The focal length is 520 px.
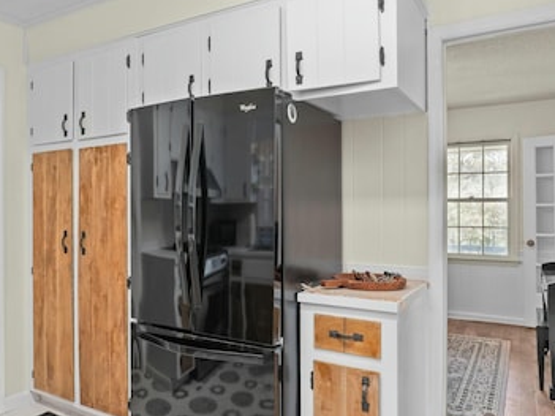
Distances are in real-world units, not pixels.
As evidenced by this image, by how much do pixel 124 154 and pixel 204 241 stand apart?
36.5 inches

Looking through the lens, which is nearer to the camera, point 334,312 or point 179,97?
point 334,312

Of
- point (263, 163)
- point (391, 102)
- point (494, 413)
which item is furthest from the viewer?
point (494, 413)

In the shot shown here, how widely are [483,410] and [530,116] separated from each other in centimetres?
381

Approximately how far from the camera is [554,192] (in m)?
6.15

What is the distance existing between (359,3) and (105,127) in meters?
1.55

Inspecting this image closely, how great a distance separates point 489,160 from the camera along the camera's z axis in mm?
6501

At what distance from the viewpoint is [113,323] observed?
2.87 metres

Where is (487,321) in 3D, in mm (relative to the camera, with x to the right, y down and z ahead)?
(2349, 1303, 6421)

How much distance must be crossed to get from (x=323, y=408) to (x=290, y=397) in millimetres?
143

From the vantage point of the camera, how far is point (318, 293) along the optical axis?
7.50ft

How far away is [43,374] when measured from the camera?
10.5 feet

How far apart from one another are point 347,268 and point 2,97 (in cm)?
242

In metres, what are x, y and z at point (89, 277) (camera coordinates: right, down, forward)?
(-1.11, 0.41, 2.95)

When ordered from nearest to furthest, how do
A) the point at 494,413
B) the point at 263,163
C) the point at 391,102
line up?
the point at 263,163 → the point at 391,102 → the point at 494,413

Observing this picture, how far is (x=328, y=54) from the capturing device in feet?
7.61

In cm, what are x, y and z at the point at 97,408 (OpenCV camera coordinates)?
(-106, 118, 294)

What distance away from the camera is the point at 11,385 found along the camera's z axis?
10.5ft

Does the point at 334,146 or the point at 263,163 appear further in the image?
the point at 334,146

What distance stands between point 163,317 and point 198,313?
213 millimetres

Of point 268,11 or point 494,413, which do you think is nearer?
point 268,11

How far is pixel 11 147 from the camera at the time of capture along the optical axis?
324cm

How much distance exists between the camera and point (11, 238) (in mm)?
3234
